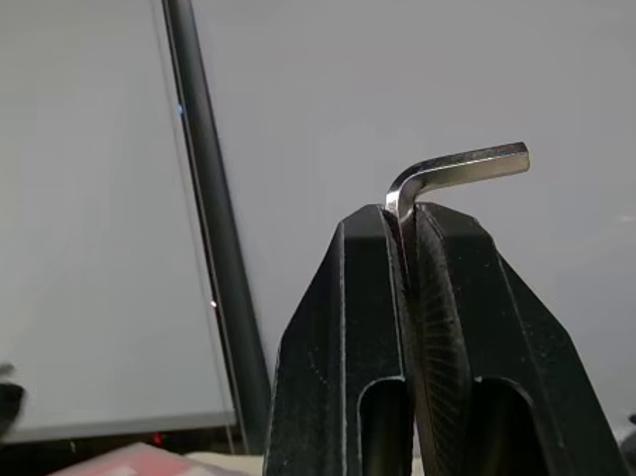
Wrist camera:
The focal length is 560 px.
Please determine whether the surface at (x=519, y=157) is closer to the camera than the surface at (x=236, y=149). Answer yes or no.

Yes.

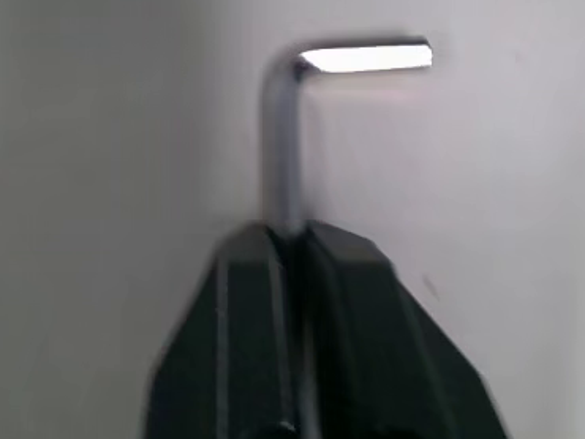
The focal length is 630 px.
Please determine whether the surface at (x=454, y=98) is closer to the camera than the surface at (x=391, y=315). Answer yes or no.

No.

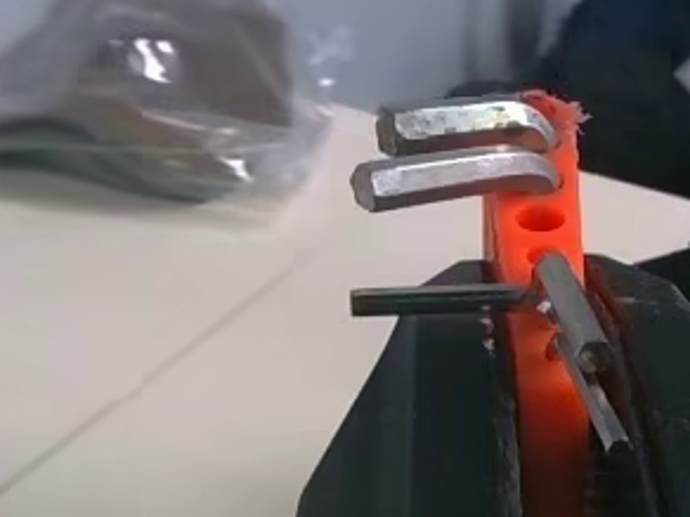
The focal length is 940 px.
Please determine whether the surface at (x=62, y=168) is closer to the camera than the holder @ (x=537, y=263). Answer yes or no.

No.

